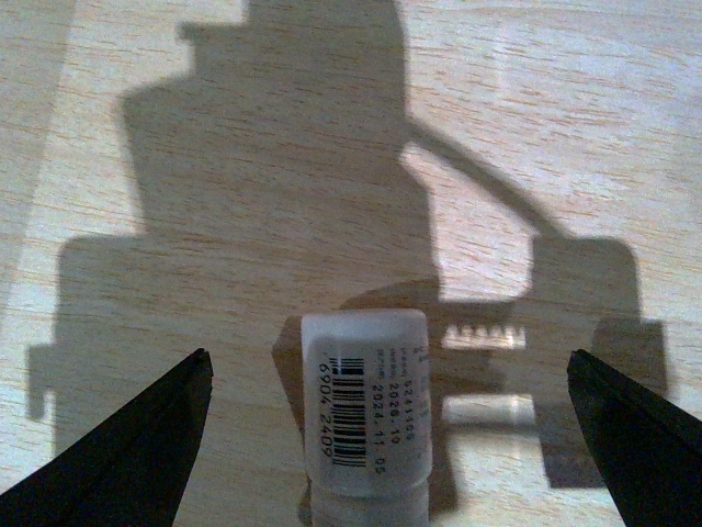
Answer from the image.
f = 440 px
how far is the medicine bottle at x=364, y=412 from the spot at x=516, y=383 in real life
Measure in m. Approx. 0.051 m.
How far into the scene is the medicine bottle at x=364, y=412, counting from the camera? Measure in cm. Approx. 8.9 cm.
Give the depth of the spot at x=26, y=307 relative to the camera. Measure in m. Approx. 0.123 m.
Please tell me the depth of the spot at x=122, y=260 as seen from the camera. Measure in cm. Approx. 12.3 cm.
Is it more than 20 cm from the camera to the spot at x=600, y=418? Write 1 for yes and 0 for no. 0
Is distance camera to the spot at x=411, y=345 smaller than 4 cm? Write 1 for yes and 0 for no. 0
